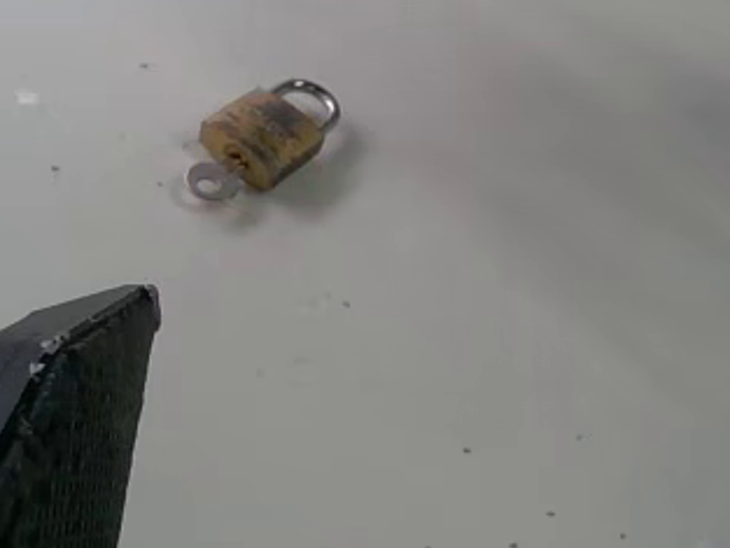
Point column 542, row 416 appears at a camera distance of 8 in.
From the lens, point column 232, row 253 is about 8 in away.
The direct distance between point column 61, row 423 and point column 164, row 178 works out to 6 in.
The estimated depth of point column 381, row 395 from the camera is 8 in.
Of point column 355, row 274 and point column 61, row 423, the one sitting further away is point column 355, row 274.
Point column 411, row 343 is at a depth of 8 in.
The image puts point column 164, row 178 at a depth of 9 in.
